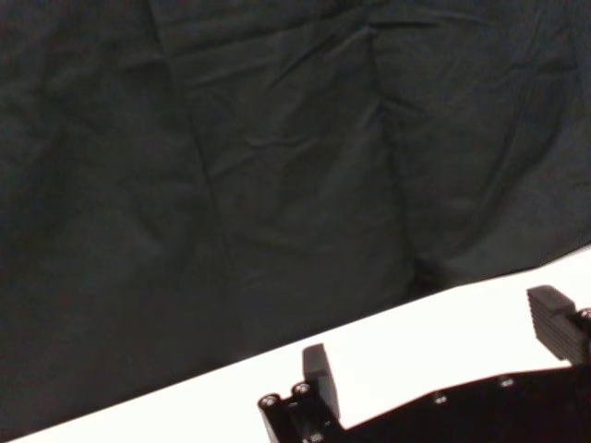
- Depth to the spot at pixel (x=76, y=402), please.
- 0.463 metres
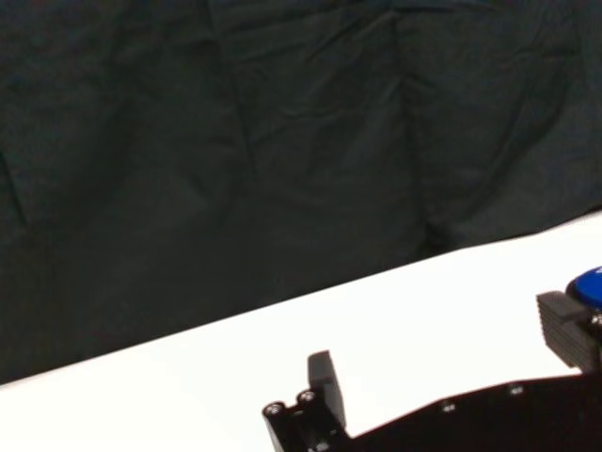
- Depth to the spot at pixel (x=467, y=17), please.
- 0.538 metres
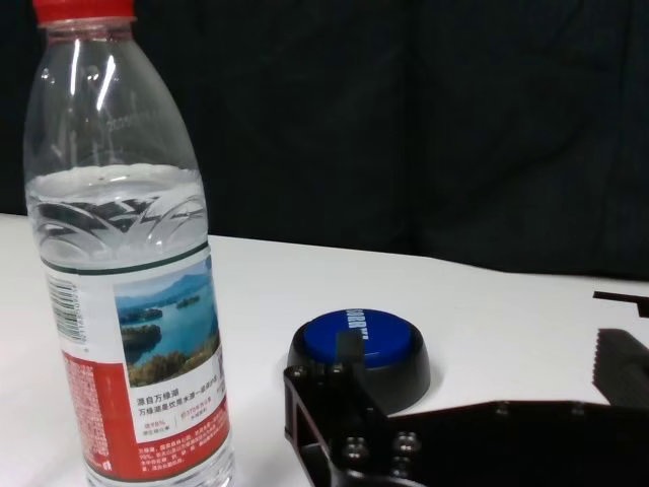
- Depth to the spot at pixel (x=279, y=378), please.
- 0.384 metres
